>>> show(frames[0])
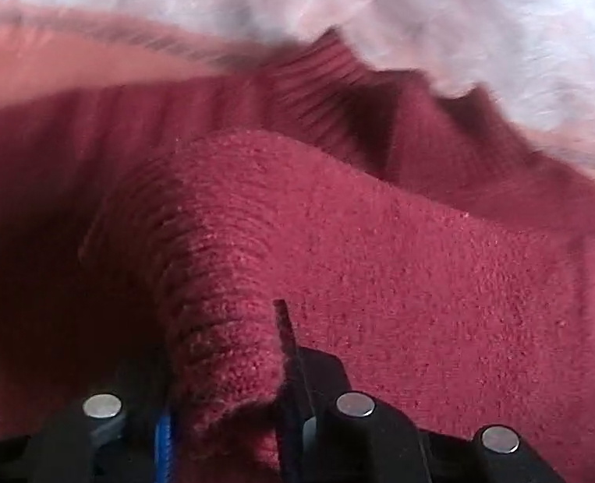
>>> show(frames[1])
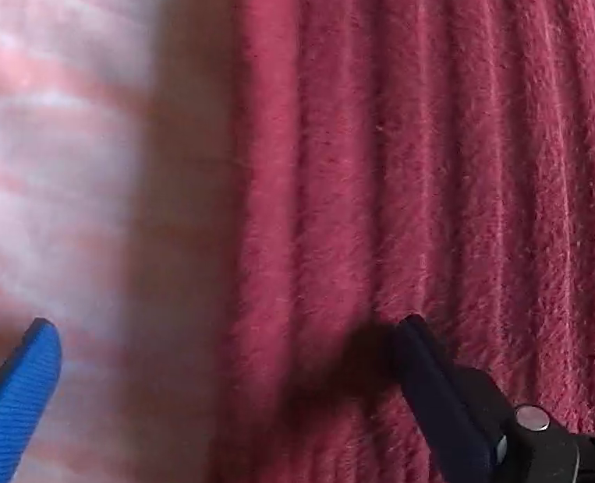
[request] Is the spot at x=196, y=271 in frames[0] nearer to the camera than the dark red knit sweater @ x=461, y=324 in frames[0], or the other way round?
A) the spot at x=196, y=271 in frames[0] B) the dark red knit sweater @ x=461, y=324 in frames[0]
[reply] A) the spot at x=196, y=271 in frames[0]
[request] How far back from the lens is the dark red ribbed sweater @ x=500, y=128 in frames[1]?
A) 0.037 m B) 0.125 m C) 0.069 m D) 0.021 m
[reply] B) 0.125 m
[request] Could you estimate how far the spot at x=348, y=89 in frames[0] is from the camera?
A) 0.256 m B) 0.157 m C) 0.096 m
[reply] A) 0.256 m
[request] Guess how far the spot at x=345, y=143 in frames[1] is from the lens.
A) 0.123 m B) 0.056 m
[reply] A) 0.123 m
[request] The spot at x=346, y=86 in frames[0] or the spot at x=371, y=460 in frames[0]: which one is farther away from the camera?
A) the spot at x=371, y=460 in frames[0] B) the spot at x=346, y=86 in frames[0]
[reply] B) the spot at x=346, y=86 in frames[0]
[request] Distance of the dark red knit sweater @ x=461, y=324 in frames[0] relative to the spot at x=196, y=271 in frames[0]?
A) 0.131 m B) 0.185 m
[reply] A) 0.131 m
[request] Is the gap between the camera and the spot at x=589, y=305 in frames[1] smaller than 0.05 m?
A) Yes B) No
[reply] B) No
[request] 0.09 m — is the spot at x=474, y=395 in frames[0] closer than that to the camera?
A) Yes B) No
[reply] B) No
